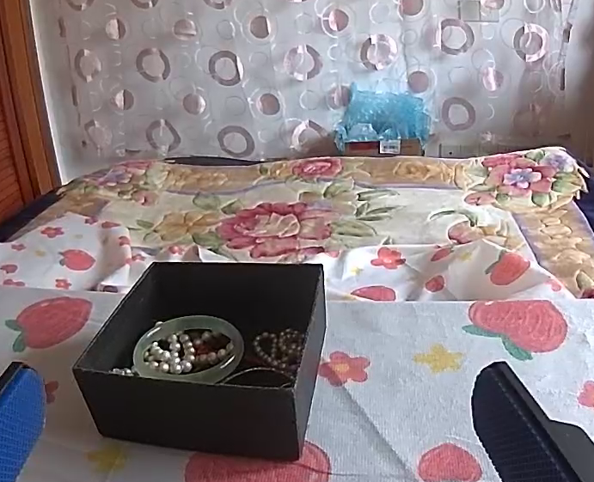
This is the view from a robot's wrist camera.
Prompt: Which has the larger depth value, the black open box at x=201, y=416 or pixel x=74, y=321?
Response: I think pixel x=74, y=321.

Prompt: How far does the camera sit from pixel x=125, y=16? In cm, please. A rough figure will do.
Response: Approximately 203 cm.

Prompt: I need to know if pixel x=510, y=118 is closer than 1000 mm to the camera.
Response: no

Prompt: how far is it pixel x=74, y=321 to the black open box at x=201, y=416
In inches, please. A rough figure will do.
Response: They're about 8 in apart.

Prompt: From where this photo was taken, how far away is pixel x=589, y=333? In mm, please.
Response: I'd say 347 mm.

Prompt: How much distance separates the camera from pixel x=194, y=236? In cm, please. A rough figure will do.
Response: Looks like 119 cm.

